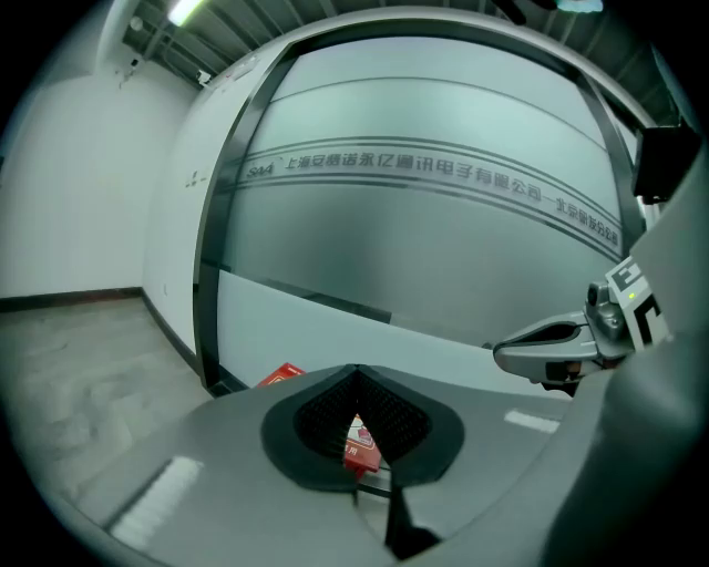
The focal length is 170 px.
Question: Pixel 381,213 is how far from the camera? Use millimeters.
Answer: 511 mm.

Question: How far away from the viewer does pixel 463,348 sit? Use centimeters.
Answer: 44.8 cm.

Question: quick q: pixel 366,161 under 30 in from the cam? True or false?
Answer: True.

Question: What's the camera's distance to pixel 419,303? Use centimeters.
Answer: 48.7 cm.

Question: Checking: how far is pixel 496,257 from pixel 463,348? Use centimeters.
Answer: 29.7 cm.

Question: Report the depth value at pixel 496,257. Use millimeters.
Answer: 411 mm.

